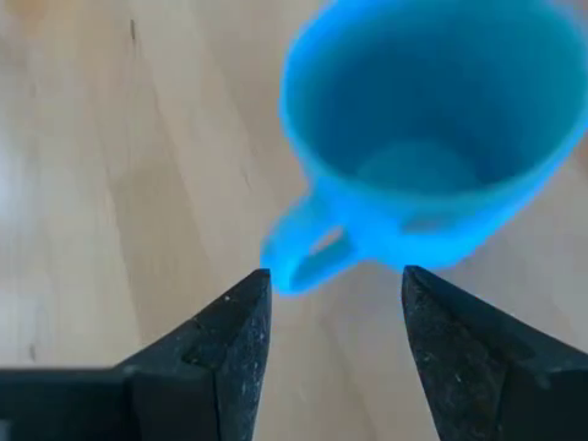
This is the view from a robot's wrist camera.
Q1. the surface at (137,390) further from lens than the surface at (390,339)
Options: No | Yes
A1. No

Q2. the surface at (507,301) further from lens than the surface at (254,159)
Options: Yes | No
A2. No

Q3. the surface at (497,297) further from lens than the surface at (217,248)
Options: No | Yes
A3. No

Q4. What's the camera's distance to the surface at (453,388)?
Options: 78 millimetres | 155 millimetres
A4. 78 millimetres

Q5. Please estimate how far the surface at (453,388) lies from the surface at (217,248).
Options: 367 millimetres | 242 millimetres | 160 millimetres
A5. 160 millimetres

Q6. Judging from the image, how far is the surface at (254,159) from the surface at (137,390)?
Options: 291 millimetres | 205 millimetres
A6. 205 millimetres

